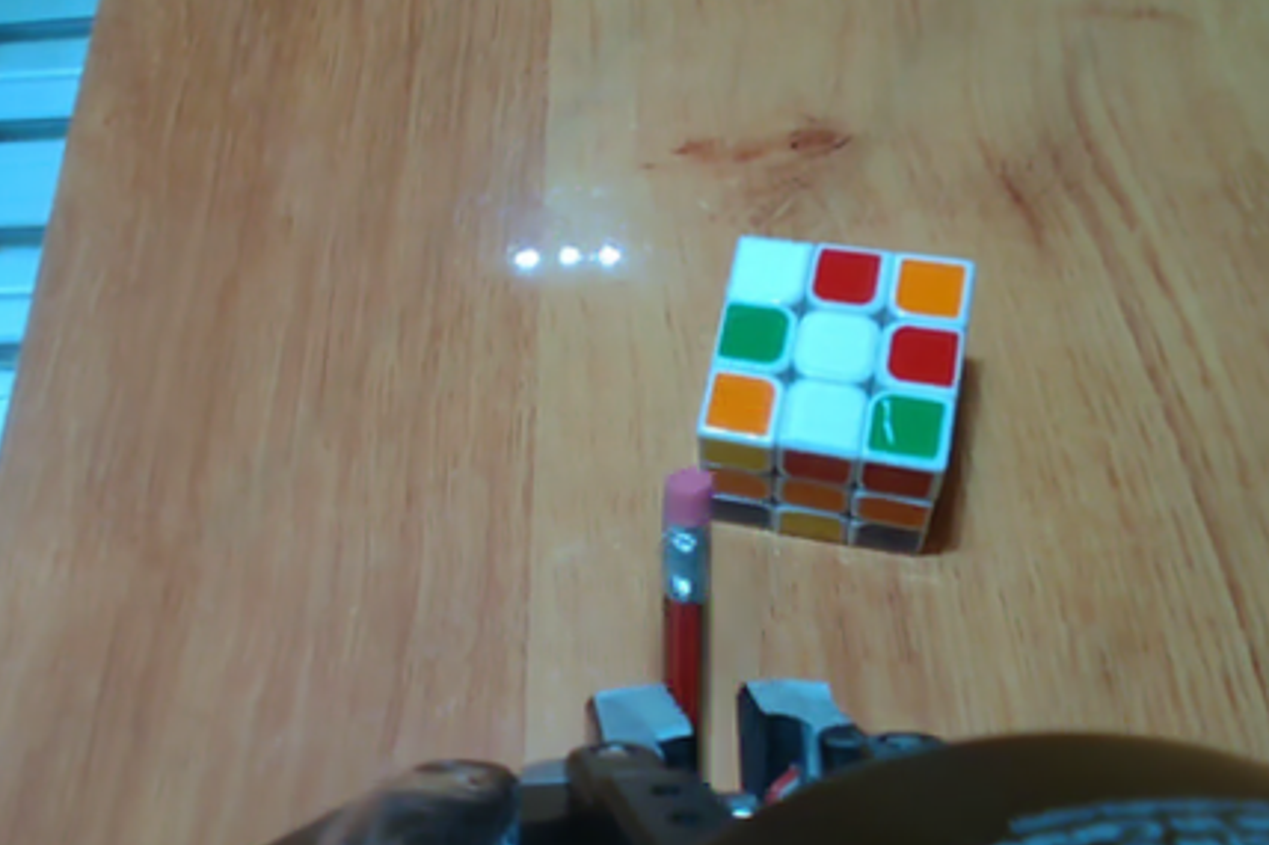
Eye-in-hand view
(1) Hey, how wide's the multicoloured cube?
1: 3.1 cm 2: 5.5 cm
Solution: 2
